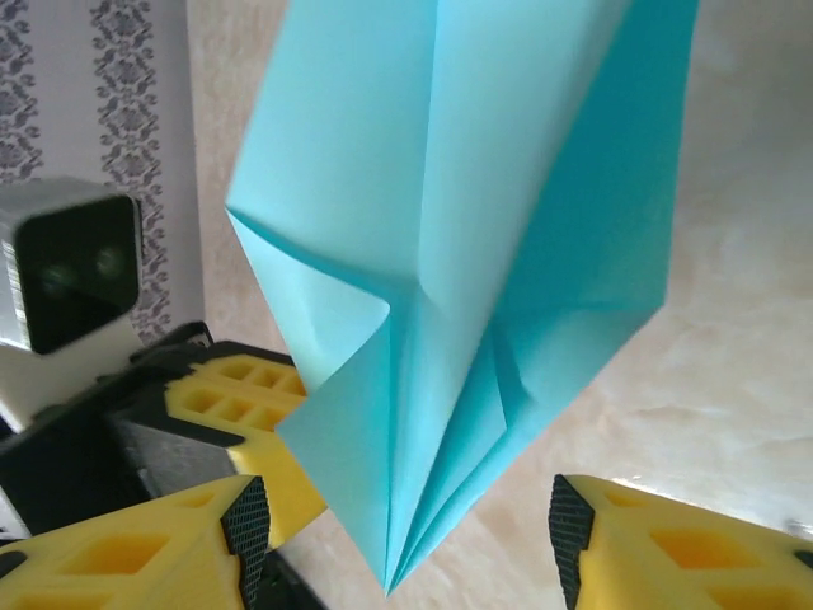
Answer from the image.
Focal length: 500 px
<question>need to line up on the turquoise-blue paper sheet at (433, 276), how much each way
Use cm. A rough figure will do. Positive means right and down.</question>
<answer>(+1, -3)</answer>
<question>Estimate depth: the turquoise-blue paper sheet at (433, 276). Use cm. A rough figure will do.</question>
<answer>12</answer>
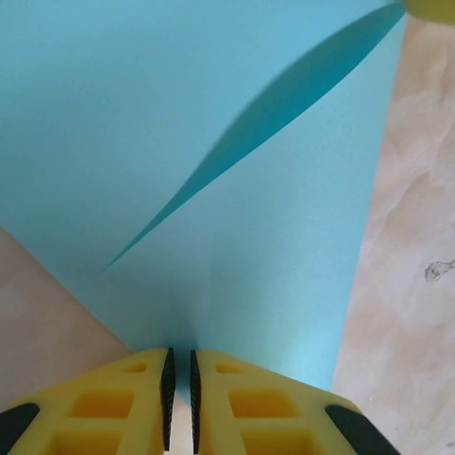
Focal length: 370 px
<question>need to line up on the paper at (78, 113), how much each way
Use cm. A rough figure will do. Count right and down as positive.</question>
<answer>(-2, -6)</answer>
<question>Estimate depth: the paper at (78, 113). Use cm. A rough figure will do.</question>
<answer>8</answer>
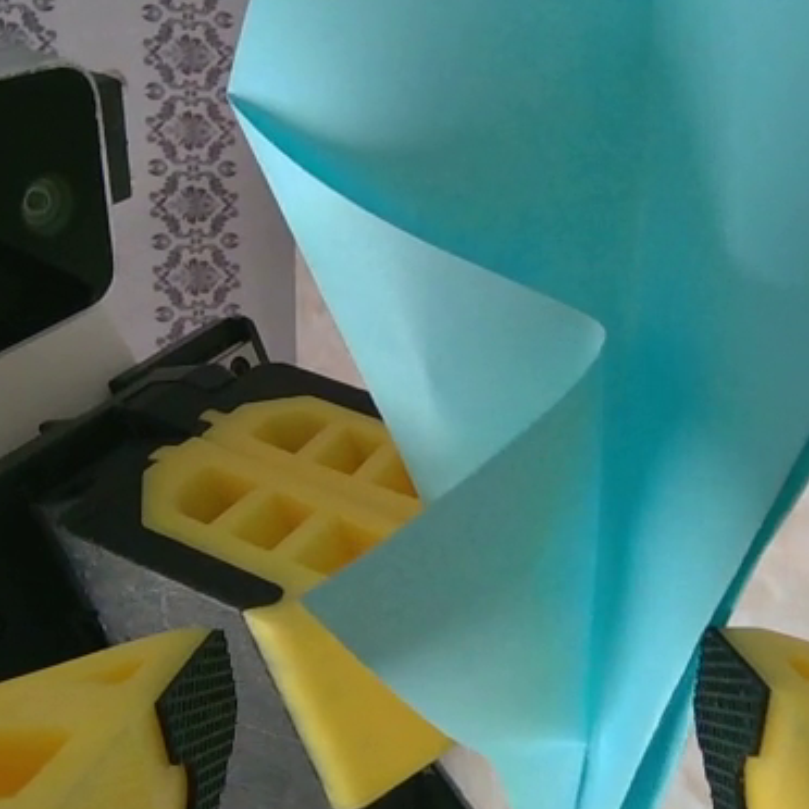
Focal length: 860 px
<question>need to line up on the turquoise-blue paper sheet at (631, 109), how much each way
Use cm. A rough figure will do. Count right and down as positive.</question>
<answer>(+2, -6)</answer>
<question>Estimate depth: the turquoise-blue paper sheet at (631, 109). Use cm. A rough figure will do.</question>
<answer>8</answer>
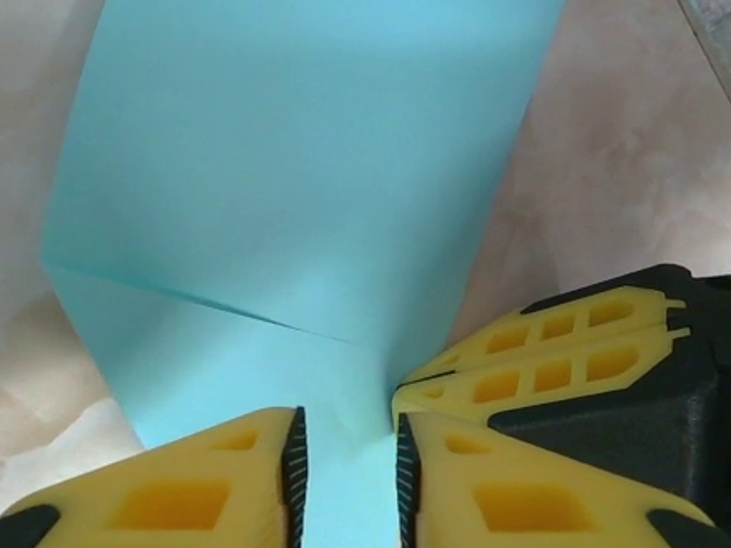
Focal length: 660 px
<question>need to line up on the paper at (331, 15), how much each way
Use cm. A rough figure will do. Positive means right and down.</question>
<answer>(-1, -5)</answer>
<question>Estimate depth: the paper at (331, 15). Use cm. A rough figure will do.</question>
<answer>14</answer>
